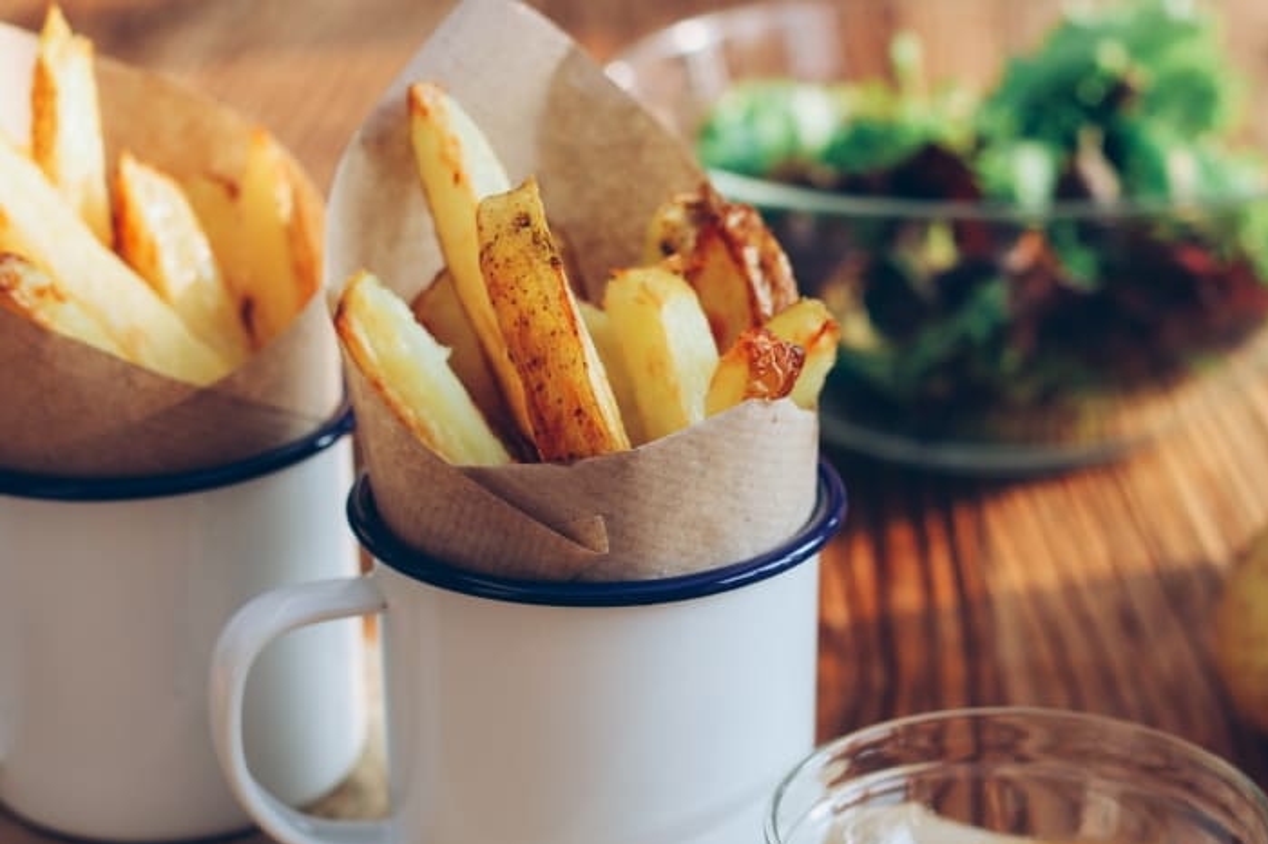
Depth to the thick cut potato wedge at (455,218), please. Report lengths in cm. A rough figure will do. about 54 cm
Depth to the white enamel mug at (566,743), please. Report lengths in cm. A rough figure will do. about 54 cm
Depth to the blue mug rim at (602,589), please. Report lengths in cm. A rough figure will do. about 53 cm
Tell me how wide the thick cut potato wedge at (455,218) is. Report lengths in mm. about 14 mm
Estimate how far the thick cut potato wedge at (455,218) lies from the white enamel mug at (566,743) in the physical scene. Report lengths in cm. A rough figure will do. about 10 cm
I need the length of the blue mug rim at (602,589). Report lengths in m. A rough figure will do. about 0.08 m
